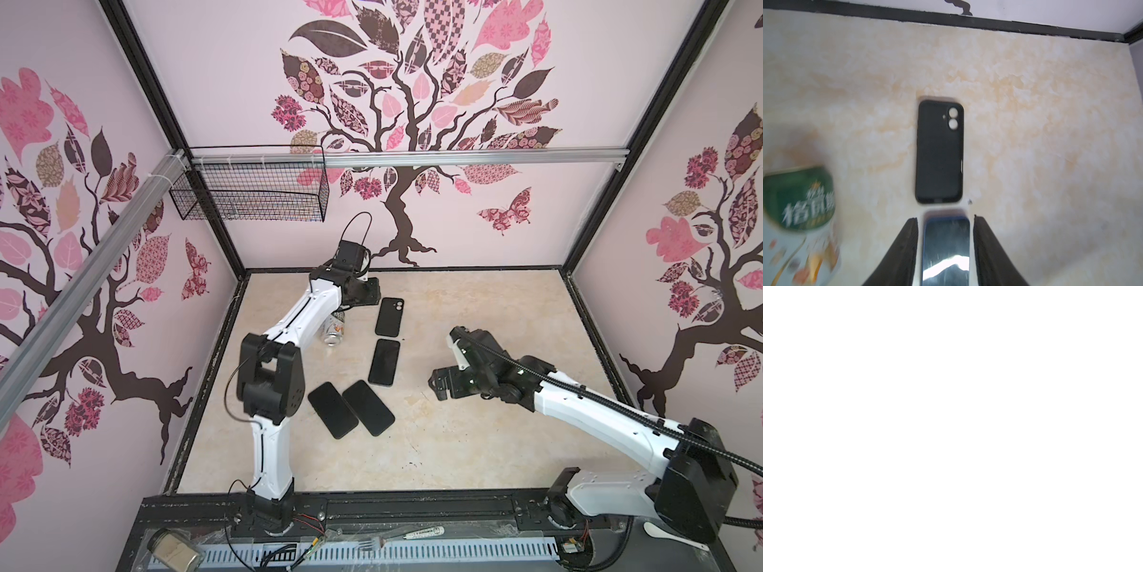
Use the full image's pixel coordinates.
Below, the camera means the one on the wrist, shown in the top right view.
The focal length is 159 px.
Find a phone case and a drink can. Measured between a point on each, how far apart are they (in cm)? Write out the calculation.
Phone case: at (939, 151), depth ≈ 25.7 cm
Drink can: at (795, 217), depth ≈ 14.6 cm
Difference across the image ≈ 13.6 cm
Depth difference = 25.7 − 14.6 = 11.1 cm
Distance = √(difference across the image² + depth difference²) = √(13.6² + 11.1²) = 17.6 cm
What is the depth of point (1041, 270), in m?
0.289
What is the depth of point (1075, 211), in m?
0.331
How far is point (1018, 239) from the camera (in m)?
0.284
